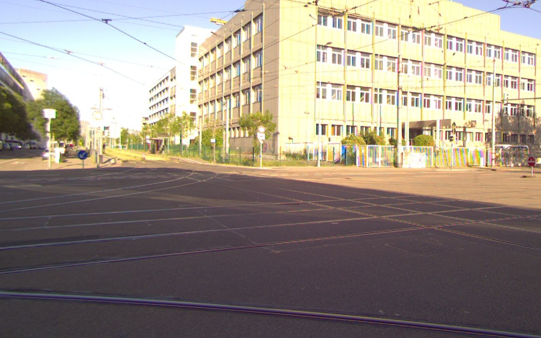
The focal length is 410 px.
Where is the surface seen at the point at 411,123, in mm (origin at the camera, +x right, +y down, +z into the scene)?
(19745, -6132, 56025)

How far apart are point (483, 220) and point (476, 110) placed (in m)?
66.2

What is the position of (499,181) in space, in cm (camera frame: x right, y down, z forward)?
(1187, 62, 2044)

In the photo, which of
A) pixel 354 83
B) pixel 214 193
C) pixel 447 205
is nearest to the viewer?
pixel 447 205

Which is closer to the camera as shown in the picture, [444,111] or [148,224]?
[148,224]

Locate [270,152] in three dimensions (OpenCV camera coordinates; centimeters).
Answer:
(11, -203, 5302)

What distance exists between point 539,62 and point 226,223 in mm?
84303

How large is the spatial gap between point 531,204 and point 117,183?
1688 cm

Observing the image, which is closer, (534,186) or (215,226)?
(215,226)

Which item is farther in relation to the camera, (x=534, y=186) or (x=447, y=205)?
(x=534, y=186)

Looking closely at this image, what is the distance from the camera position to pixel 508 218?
9177 mm

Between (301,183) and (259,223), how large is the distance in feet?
33.8

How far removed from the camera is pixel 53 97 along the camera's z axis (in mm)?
46477

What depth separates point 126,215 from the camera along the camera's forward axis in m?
10.5

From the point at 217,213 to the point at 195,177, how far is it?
1372 cm

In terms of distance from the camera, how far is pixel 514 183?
756 inches

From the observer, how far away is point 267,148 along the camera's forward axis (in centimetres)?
5378

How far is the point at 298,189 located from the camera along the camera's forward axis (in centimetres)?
1623

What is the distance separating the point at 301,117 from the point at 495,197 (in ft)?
132

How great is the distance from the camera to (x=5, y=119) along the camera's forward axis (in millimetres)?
67965

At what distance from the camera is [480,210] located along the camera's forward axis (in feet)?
34.1

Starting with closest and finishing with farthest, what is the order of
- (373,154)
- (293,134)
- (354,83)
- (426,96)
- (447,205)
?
(447,205), (373,154), (293,134), (354,83), (426,96)

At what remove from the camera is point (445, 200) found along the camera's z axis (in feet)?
41.1
